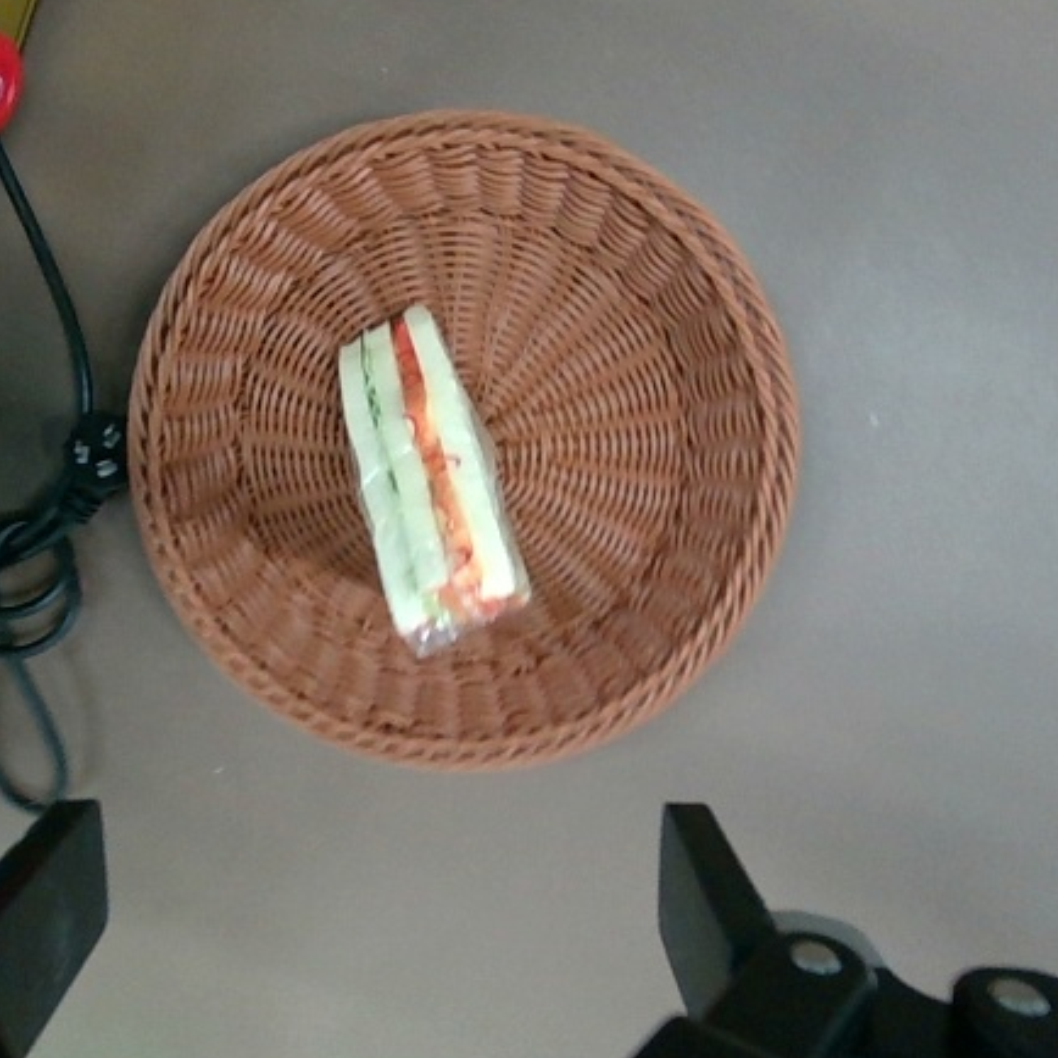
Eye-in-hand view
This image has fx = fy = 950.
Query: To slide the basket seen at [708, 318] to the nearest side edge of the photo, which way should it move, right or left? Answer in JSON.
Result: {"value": "right"}
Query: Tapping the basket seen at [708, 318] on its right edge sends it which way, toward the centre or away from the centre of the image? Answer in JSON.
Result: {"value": "toward the centre"}
